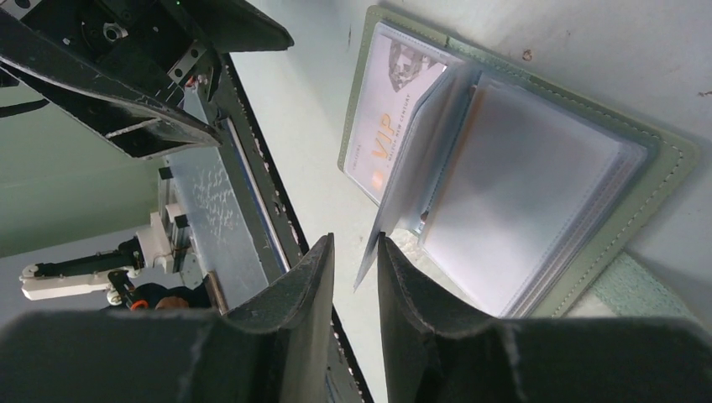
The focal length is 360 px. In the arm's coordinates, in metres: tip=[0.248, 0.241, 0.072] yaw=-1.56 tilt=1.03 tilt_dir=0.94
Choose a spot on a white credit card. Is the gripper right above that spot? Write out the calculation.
White credit card: at (406, 63)
Going straight down, the gripper lands at: (434, 215)
Error right in the image: about -0.027 m
Error up in the image: about 0.070 m
Image right, in the arm's axes = (cos(yaw), sin(yaw)) = (cos(-1.56), sin(-1.56)) = (0.011, -1.000)
Image up, in the arm's axes = (-sin(yaw), cos(yaw)) = (1.000, 0.011)
Move = error right * image right + error up * image up = -0.027 * (0.011, -1.000) + 0.070 * (1.000, 0.011) = (0.070, 0.028) m
New position = tip + move = (0.248, 0.241) + (0.070, 0.028) = (0.318, 0.269) m
Distance to move = sqrt(0.070^2 + 0.028^2) = 0.075 m
Lined up (within 0.02 m)? 0.075 >= 0.02, so no
